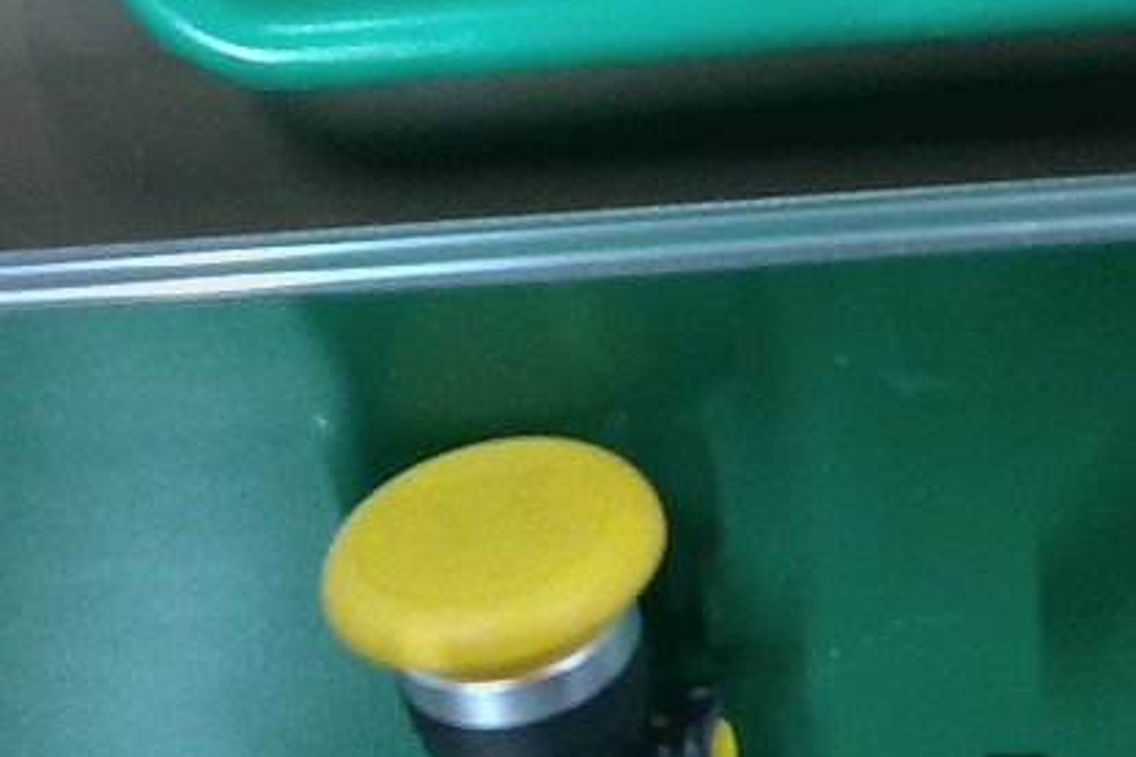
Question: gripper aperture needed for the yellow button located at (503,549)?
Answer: around 4.1 cm

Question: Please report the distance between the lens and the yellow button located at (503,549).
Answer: around 14.9 cm

